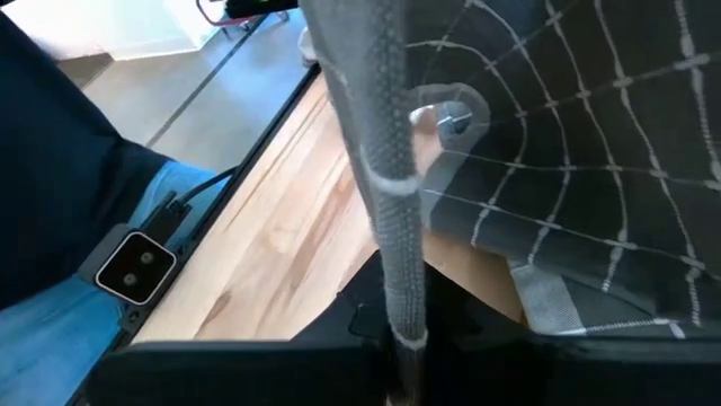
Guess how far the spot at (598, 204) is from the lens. Approximately 18.0 cm.
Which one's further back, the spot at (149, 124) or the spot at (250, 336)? The spot at (149, 124).
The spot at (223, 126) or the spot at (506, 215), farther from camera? The spot at (223, 126).
